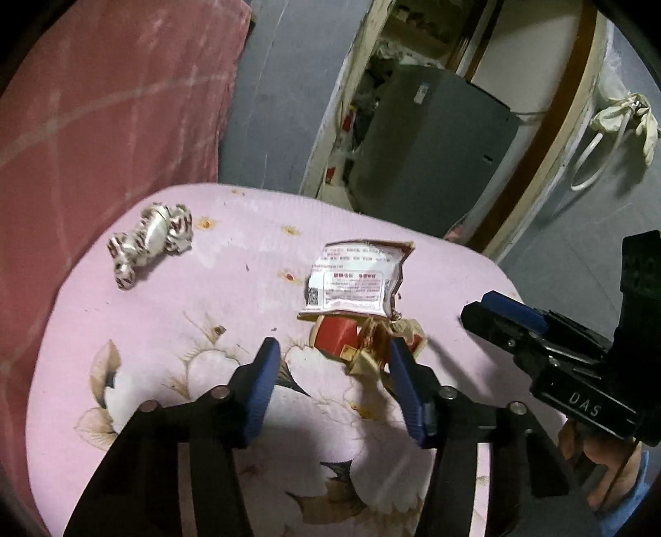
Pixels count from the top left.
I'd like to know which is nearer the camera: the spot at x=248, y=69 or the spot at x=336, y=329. spot at x=336, y=329
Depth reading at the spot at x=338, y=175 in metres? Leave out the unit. 1.484
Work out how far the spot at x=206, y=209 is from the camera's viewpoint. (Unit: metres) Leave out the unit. 0.177
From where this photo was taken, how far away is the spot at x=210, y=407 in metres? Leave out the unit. 0.065
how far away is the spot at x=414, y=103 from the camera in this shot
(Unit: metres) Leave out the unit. 0.817
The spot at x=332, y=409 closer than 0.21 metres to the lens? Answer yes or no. yes
